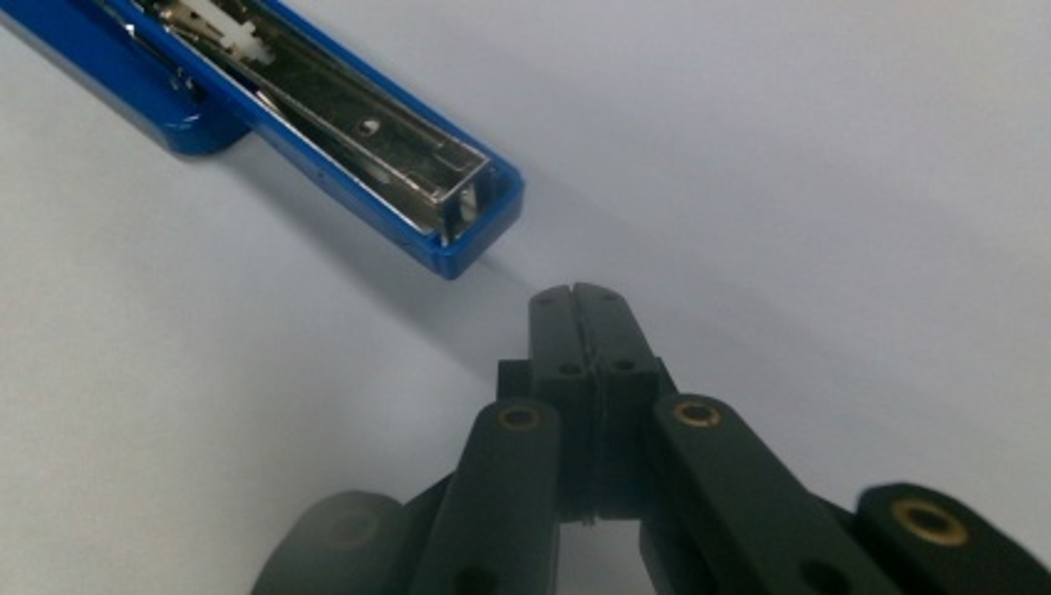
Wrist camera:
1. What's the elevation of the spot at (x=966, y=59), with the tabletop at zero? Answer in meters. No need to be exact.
0.00 metres
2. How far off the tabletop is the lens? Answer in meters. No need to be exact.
0.12 metres
